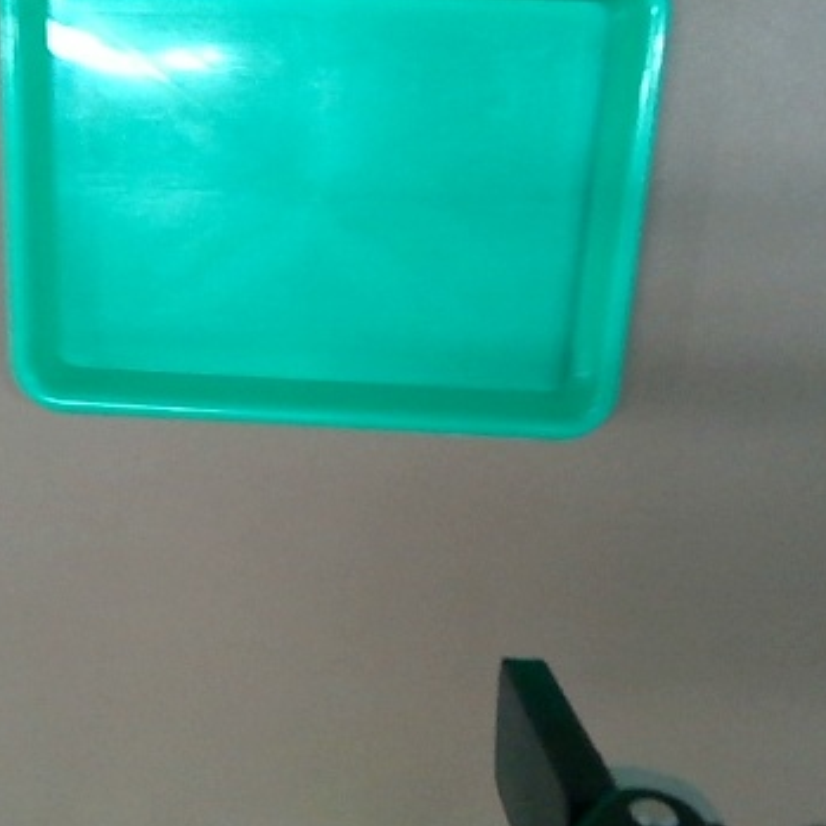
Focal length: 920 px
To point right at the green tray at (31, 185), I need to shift 129 millimeters left and 129 millimeters up.
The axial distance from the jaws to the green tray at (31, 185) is 348 millimeters.
